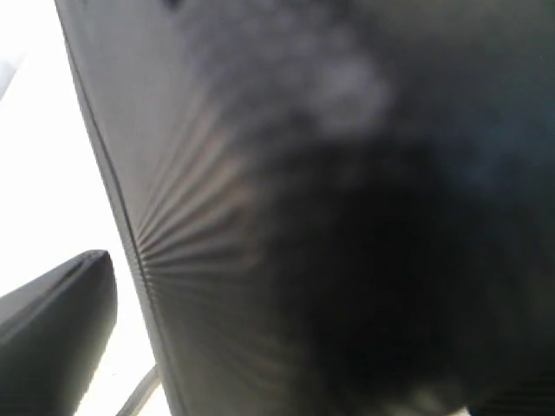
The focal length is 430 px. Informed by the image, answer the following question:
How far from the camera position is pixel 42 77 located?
1.420 feet

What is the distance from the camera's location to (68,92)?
1.312 ft

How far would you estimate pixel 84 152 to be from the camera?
358 mm

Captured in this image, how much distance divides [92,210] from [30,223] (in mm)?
80

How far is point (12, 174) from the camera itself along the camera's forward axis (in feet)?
1.343

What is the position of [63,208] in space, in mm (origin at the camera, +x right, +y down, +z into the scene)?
(-173, 16, 351)

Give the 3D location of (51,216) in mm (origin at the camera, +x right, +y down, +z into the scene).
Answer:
(-186, 23, 357)

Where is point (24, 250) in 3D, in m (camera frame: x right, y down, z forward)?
(-0.212, 0.053, 0.363)

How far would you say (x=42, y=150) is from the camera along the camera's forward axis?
0.395 m

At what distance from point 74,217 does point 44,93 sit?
0.513 feet

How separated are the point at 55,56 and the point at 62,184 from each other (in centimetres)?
15.1

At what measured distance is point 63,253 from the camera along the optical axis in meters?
0.334

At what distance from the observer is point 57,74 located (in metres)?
0.419

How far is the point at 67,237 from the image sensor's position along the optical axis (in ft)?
1.109

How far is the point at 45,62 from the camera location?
1.438 ft
